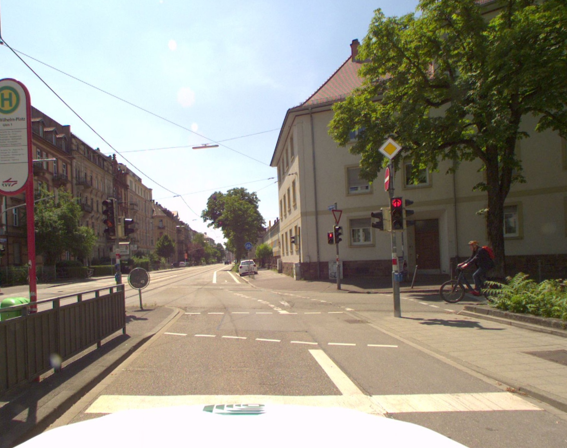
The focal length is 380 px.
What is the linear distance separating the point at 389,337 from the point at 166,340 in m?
4.33

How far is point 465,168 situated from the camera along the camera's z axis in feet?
70.3

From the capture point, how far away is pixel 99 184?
5810cm

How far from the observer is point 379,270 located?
22.5 meters

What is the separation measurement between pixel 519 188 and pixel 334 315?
1440 centimetres

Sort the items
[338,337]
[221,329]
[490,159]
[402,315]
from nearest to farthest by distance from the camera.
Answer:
1. [338,337]
2. [221,329]
3. [402,315]
4. [490,159]

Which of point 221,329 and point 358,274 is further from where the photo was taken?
point 358,274

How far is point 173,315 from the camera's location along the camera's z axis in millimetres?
10160

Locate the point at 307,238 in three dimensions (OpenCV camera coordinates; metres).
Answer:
(1.30, 0.93, 23.65)

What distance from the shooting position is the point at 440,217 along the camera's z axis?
22.2m

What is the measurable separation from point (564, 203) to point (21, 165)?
71.9 ft

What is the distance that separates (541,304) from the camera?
8.35m

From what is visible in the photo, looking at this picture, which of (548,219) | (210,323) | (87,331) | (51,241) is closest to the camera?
(87,331)

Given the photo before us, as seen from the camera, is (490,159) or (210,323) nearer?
(210,323)

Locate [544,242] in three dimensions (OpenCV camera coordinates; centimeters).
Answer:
(1194, 96, 1977)

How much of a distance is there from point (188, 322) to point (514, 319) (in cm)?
716

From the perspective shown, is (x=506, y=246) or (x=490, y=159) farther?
(x=506, y=246)

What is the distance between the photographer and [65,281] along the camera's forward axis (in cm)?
3286

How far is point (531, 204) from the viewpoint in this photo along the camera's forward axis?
66.0 ft

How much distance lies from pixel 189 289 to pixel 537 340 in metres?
16.2

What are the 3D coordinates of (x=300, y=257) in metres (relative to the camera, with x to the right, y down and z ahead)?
(0.90, 2.09, 23.92)

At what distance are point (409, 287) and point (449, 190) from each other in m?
6.75

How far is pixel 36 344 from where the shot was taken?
394 centimetres
